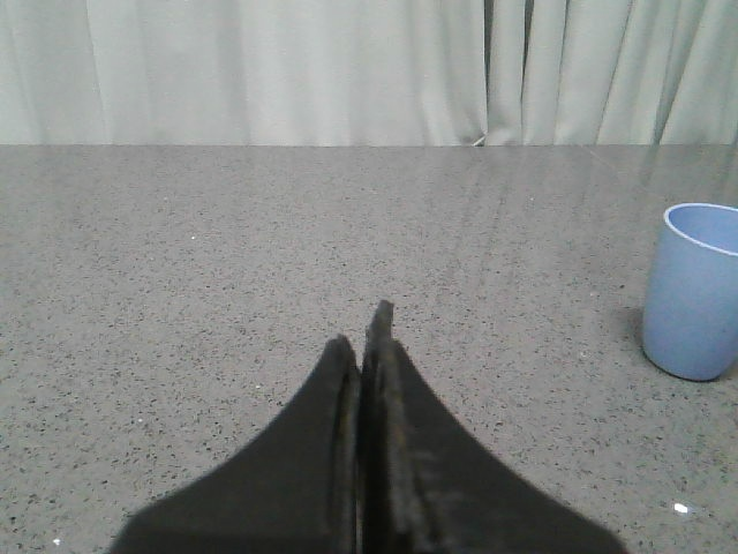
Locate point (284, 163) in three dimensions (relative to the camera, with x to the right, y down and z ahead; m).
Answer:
(-0.112, -0.115, 0.742)

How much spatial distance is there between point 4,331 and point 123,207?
0.22m

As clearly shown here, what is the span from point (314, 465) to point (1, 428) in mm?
344

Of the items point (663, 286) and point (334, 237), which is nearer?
point (663, 286)

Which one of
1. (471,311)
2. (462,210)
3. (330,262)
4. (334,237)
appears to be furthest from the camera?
(462,210)

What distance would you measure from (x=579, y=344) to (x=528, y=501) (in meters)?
0.39

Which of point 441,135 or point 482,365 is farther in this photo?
point 441,135

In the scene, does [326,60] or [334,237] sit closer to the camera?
[334,237]

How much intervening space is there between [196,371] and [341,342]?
0.29m

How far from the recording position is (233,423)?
0.34 metres

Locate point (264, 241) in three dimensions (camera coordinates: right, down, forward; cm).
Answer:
(-10.2, -0.9, 54.9)

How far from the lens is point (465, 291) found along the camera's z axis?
0.49 m

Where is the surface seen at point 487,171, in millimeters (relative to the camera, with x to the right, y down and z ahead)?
(155, -106, 750)

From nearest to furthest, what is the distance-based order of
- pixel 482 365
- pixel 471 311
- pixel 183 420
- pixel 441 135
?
pixel 183 420 → pixel 482 365 → pixel 471 311 → pixel 441 135

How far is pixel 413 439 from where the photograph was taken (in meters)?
0.08

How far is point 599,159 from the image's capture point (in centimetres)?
80.8

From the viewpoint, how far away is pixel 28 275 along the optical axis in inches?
18.81

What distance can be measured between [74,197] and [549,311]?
1.649 feet

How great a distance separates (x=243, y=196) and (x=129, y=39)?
0.26m

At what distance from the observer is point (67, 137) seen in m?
0.76

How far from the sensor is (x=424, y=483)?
6.8 centimetres

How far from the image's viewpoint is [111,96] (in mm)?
736

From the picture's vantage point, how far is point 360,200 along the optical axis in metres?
0.65
